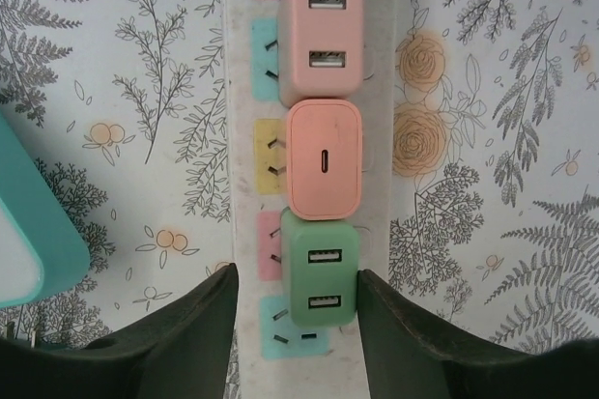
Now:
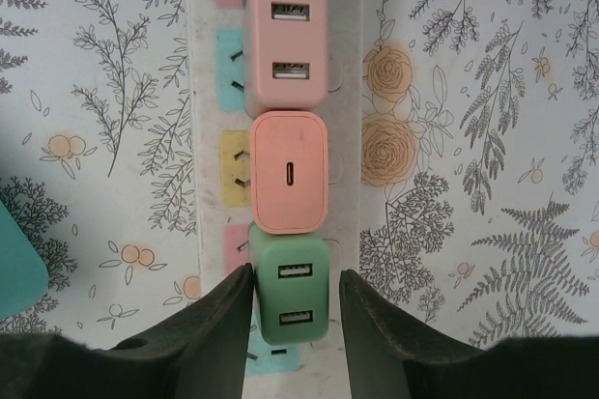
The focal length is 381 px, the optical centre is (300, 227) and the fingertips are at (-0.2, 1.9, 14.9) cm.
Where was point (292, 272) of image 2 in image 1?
[322, 257]
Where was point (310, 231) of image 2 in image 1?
[343, 217]
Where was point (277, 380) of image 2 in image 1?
[307, 363]
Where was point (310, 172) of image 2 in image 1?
[344, 159]
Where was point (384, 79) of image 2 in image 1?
[416, 69]
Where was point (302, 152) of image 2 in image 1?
[337, 139]
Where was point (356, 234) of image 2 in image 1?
[386, 222]
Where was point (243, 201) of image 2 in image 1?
[277, 188]
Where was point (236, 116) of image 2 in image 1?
[270, 105]
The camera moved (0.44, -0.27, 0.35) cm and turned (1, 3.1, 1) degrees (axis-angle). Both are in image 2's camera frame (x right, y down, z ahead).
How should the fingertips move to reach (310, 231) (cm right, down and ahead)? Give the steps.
In image 1: (343, 217)
Lens distortion: small
With the camera's turn undone = (343, 217) rotated by (-1, -3.1, -1) degrees = (322, 223)
Parallax in x = 322 - 310 = 12 px
Pixels from centre = 322 - 300 = 22 px
Depth = (focal length × move right - pixels from centre × move ahead) / parallax = (381 × 0.44 - 22 × 0.35) / 12 = (167.64 - 7.7) / 12 = 159.94 / 12 = 13.3 cm
Right of the camera = (x - centre x) × depth / focal length = (310 - 300) × 13.3 / 381 = 0.3 cm
Down from the camera = (y - centre y) × depth / focal length = (231 - 227) × 13.3 / 381 = 0.1 cm
From the fingertips = (right, down, depth) - fingertips = (0.3, 0.1, 13.3) - (-0.2, 1.9, 14.9) = (0.5, -1.8, -1.6) cm
Between the fingers? no
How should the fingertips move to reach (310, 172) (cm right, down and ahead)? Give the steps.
In image 1: (344, 159)
Lens distortion: small
With the camera's turn undone = (344, 159) rotated by (-1, -3.1, -1) degrees = (322, 166)
Parallax in x = 322 - 310 = 12 px
Pixels from centre = 322 - 300 = 22 px
Depth = (focal length × move right - pixels from centre × move ahead) / parallax = (381 × 0.44 - 22 × 0.35) / 12 = (167.64 - 7.7) / 12 = 159.94 / 12 = 13.3 cm
Right of the camera = (x - centre x) × depth / focal length = (310 - 300) × 13.3 / 381 = 0.3 cm
Down from the camera = (y - centre y) × depth / focal length = (172 - 227) × 13.3 / 381 = -1.9 cm
From the fingertips = (right, down, depth) - fingertips = (0.3, -1.9, 13.3) - (-0.2, 1.9, 14.9) = (0.5, -3.8, -1.6) cm
Between the fingers? no
